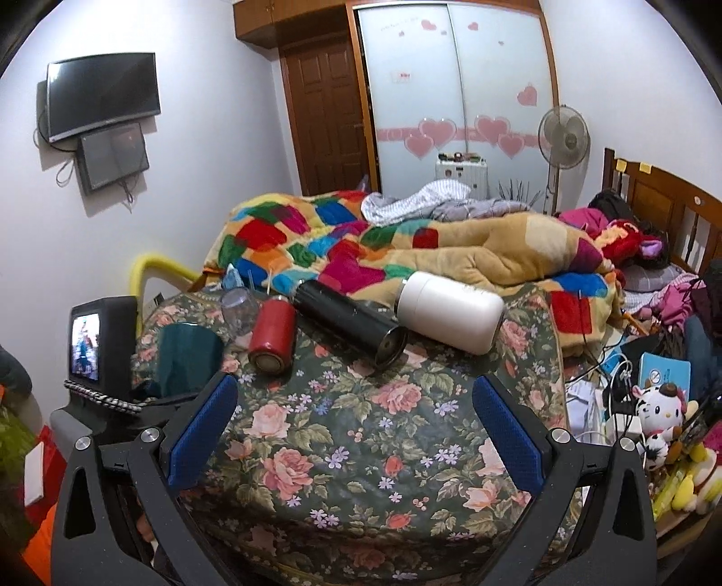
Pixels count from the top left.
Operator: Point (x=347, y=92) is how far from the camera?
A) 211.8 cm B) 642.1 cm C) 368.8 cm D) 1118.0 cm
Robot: A
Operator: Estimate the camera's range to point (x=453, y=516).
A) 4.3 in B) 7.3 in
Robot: B
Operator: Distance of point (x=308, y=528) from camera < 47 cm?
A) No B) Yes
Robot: B
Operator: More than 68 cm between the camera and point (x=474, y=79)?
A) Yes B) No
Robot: A
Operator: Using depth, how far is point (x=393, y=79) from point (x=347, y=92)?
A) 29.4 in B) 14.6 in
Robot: A
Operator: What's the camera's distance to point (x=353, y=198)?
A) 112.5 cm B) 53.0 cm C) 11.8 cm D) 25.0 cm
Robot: A
